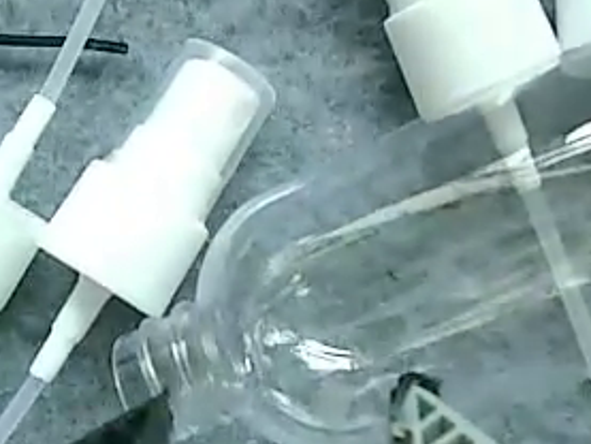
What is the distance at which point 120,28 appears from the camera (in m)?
0.169

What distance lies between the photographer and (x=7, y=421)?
15.9 centimetres

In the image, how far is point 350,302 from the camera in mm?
155

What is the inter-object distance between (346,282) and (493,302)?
2.3cm

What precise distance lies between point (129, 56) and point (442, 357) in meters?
0.074

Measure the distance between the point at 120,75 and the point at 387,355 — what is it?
0.218ft

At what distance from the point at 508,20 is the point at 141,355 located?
0.253 feet

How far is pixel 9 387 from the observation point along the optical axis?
160 millimetres

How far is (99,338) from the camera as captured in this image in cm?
16.1

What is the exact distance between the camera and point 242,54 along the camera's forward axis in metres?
0.168

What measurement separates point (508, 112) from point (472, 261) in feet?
0.080

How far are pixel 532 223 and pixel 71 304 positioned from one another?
2.97 inches

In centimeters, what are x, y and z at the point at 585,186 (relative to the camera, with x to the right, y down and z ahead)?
(4.5, -0.5, 15.8)

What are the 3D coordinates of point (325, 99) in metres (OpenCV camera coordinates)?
(0.005, -0.021, 0.167)

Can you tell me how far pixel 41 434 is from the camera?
159 mm

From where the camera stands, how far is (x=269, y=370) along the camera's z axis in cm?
15.4

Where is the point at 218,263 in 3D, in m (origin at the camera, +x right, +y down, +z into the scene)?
(-0.013, 0.007, 0.158)

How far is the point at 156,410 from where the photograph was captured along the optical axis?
0.426 ft
